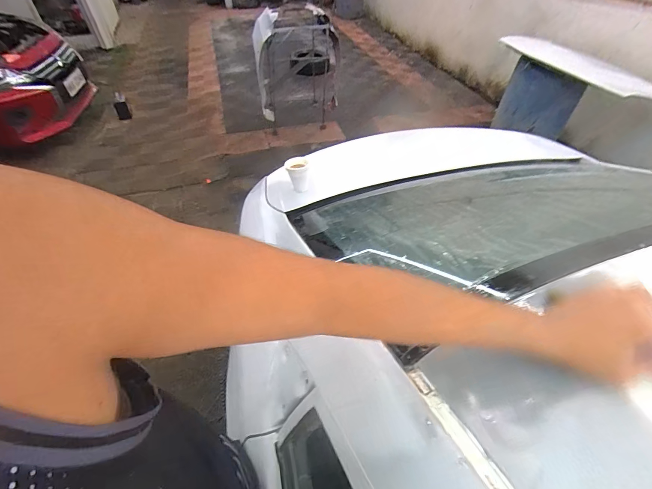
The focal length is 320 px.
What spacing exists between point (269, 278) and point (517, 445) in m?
0.301

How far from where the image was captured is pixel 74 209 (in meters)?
0.147

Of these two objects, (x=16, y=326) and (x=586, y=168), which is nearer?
(x=16, y=326)

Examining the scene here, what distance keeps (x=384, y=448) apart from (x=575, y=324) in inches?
9.69

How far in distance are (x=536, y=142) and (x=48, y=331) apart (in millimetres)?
1603

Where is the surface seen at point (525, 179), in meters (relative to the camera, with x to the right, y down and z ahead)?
(0.743, -0.243, 1.197)

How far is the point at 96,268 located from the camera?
0.149m

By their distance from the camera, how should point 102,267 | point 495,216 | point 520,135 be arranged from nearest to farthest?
point 102,267 < point 495,216 < point 520,135

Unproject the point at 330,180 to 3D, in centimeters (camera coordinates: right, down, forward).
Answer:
(1.8, -26.1, 132.0)

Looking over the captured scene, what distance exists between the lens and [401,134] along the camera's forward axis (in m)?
1.356

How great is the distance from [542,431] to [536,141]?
1.330 metres

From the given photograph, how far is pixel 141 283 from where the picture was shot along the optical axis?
16.5cm

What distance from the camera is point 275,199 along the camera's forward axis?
42.67 inches

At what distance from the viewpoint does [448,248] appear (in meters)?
0.611

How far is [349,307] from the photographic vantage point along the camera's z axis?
0.301 m

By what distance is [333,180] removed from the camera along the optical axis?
4.363ft

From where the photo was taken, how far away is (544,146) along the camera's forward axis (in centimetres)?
131.9

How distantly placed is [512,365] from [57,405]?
1.333 ft

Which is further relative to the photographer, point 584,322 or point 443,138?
point 443,138

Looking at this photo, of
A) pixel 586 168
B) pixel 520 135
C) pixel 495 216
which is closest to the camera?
pixel 495 216

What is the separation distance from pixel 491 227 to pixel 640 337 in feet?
1.162

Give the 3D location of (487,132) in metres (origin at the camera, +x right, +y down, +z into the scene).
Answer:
(0.674, -0.466, 1.346)

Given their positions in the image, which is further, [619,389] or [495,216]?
[495,216]
